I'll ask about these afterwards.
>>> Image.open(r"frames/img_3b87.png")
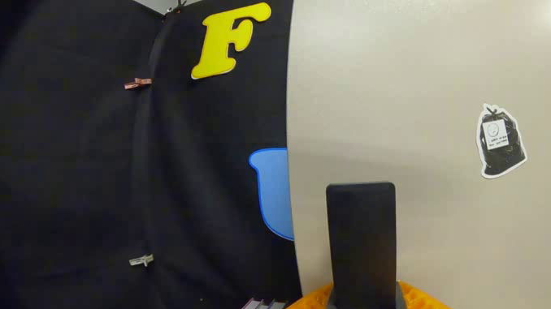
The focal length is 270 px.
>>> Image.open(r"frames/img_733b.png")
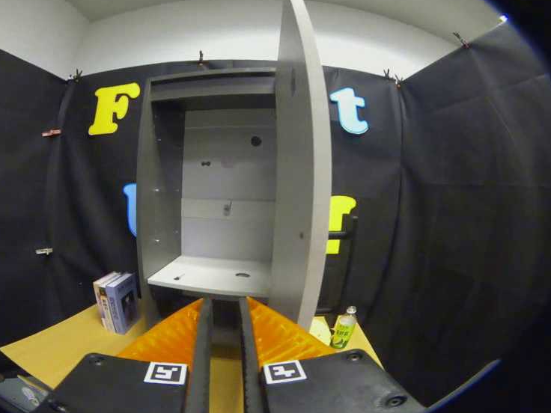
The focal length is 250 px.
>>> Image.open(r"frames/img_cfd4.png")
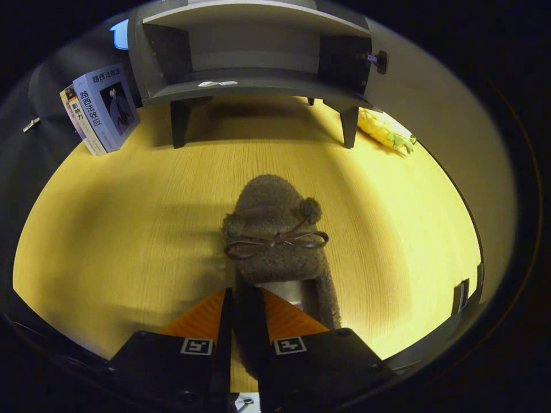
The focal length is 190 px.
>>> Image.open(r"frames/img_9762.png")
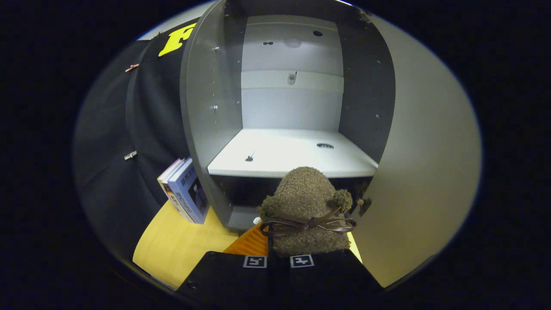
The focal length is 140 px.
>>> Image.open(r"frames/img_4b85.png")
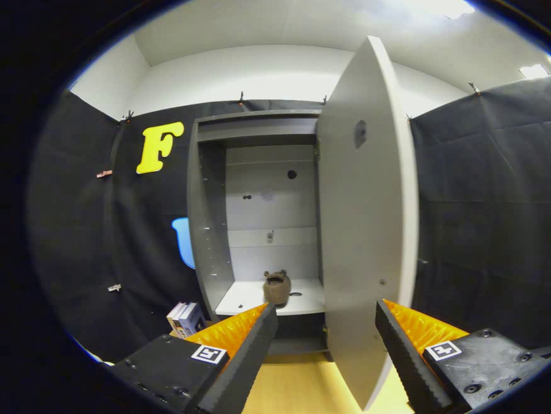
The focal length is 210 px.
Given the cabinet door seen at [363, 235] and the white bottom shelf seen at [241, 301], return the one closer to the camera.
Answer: Closer: the cabinet door
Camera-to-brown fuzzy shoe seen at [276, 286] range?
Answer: About 54cm from the camera.
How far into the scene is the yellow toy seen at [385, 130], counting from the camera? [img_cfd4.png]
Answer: About 34cm.
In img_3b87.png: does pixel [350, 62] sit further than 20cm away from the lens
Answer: No
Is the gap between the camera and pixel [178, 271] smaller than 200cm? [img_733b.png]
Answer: Yes
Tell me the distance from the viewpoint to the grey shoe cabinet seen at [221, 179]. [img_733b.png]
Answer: 80cm from the camera.
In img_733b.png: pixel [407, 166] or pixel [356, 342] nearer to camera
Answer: pixel [356, 342]
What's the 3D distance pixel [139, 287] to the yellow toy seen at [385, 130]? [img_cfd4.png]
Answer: 53cm
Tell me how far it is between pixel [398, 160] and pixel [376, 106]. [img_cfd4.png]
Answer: 20cm
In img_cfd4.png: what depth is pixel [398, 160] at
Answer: Looks like 36cm.
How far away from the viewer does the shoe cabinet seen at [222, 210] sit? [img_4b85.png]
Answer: 74cm.
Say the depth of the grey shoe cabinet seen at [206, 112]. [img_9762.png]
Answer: The grey shoe cabinet seen at [206, 112] sits about 21cm away.
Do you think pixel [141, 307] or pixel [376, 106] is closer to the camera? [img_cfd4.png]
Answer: The closer one is pixel [141, 307].
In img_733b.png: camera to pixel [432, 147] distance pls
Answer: Looks like 88cm.
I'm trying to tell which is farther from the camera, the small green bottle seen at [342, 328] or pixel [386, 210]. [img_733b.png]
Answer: Pixel [386, 210] lies farther out.
